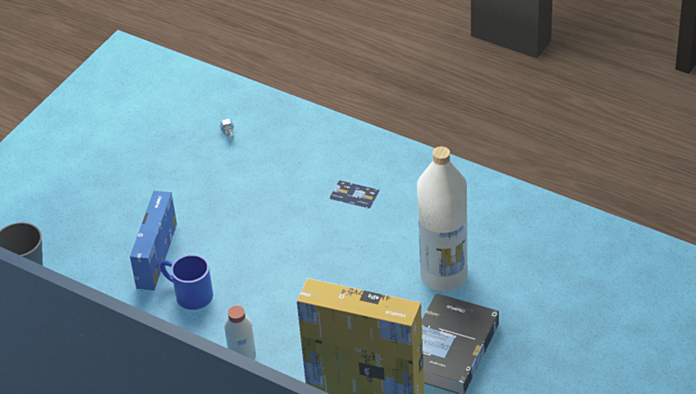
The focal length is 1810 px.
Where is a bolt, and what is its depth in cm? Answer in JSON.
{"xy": [227, 129], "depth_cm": 365.3}
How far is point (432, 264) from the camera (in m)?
3.30
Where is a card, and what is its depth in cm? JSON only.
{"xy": [354, 194], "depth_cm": 352.9}
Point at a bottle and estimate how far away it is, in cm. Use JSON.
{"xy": [442, 223], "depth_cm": 321.3}
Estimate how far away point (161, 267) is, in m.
3.35
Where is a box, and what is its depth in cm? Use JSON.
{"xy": [153, 240], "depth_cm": 334.6}
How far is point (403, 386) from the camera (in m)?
3.02
